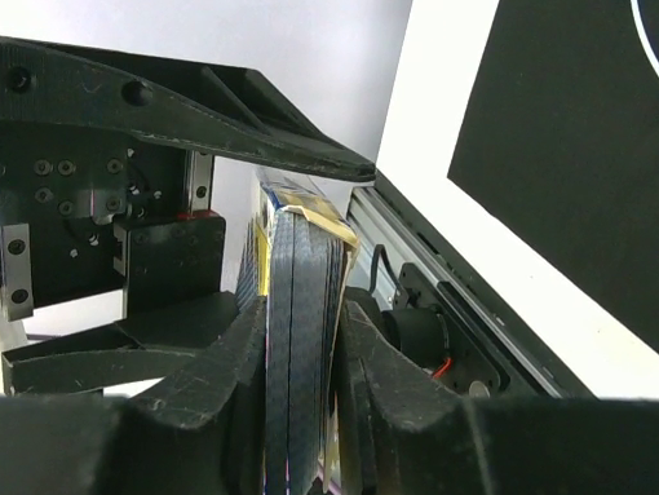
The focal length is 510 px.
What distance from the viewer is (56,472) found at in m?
0.03

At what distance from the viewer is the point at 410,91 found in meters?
0.60

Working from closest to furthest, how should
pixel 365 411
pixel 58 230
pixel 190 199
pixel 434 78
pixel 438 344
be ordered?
pixel 365 411
pixel 58 230
pixel 190 199
pixel 438 344
pixel 434 78

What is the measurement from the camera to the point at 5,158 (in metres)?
0.17

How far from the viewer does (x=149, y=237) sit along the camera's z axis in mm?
212

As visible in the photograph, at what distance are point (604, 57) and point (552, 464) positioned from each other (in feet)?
1.28

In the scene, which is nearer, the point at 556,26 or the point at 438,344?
the point at 556,26

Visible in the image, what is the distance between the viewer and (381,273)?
0.67 m

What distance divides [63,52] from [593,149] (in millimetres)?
337

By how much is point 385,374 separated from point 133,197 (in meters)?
0.16

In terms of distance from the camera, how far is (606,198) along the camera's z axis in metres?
0.35

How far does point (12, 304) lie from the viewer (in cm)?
18.4

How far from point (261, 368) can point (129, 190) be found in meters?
0.13

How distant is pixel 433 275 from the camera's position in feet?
1.83

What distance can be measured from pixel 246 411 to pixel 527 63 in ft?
1.36

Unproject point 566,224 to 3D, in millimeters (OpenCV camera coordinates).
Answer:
(178, -17, 385)

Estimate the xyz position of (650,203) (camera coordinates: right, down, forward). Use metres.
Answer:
(0.201, -0.028, 0.321)

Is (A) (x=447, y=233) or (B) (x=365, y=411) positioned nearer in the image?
(B) (x=365, y=411)

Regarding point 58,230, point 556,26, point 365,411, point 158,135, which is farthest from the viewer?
point 556,26

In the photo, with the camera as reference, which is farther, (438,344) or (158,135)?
(438,344)

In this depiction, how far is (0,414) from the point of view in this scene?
3.2 centimetres

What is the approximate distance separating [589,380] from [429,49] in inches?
14.77

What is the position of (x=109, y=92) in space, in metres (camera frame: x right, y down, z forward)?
(-0.069, -0.049, 0.158)
